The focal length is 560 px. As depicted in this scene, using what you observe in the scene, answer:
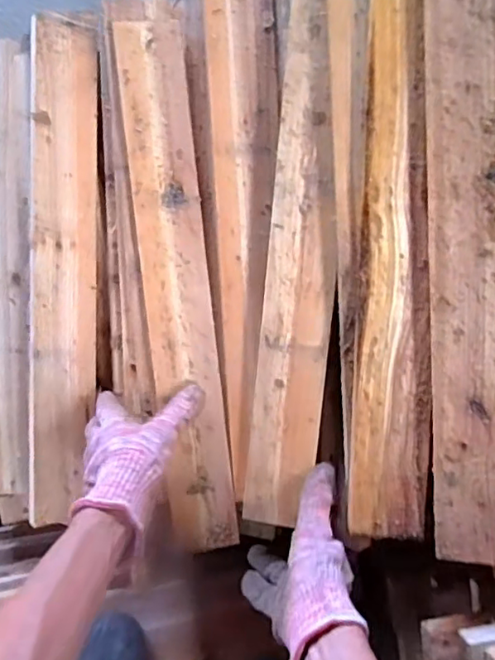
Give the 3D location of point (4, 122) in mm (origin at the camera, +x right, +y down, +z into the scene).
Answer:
(-264, -226, 600)

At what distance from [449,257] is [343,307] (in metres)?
0.10

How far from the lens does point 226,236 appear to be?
518 millimetres

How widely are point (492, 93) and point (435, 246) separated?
0.366ft

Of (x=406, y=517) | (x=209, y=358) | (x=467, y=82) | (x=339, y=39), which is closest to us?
(x=467, y=82)

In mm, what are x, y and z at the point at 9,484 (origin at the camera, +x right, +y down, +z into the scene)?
(-266, 172, 635)

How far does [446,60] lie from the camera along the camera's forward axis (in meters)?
0.38

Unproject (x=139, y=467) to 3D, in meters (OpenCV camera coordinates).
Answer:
(-0.085, 0.108, 0.446)

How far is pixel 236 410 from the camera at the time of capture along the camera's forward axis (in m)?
0.54

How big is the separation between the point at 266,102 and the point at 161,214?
0.14 metres

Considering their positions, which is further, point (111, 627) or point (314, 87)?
point (111, 627)

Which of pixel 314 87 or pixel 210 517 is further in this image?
pixel 210 517

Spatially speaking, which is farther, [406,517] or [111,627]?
[111,627]

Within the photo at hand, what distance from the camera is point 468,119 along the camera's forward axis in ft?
1.27

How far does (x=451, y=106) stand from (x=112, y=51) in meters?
0.32

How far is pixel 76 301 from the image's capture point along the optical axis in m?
0.57

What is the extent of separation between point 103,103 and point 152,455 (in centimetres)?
35.4

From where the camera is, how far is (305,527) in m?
0.47

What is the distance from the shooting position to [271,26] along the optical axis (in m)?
0.50

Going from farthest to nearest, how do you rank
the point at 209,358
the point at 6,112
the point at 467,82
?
the point at 6,112 → the point at 209,358 → the point at 467,82

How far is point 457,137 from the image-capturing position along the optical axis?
0.39 metres

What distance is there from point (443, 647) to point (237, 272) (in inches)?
14.71

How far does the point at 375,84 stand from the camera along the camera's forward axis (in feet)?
1.35
